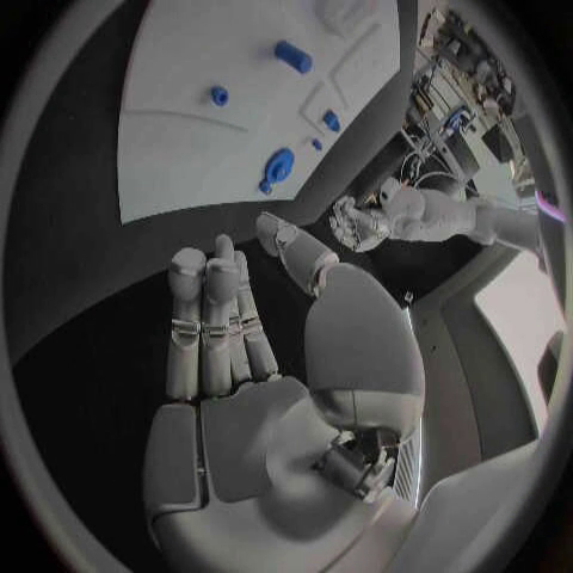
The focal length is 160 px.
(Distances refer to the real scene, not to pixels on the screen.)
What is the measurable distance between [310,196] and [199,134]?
0.433 metres

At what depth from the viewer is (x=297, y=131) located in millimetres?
215

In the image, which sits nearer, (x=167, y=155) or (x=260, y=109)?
(x=167, y=155)

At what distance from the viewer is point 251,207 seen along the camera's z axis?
1.050 ft

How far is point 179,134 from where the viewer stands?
0.112 metres

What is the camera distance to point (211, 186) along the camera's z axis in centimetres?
19.9

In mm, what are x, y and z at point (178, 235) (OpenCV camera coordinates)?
(-172, -67, 228)

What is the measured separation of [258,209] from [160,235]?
0.215 meters

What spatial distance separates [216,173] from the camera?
18.7 centimetres

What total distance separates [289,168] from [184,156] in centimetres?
18.5

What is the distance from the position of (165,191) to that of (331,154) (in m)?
0.378

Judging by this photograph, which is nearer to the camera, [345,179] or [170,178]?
[170,178]

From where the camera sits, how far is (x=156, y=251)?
21.5cm

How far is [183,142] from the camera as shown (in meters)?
0.121

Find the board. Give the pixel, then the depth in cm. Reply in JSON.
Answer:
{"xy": [180, 143], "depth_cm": 12.0}

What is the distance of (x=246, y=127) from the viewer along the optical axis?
15.7 cm

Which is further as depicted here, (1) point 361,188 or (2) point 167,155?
(1) point 361,188

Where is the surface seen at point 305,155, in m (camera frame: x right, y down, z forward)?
(0.047, -0.214, 0.286)
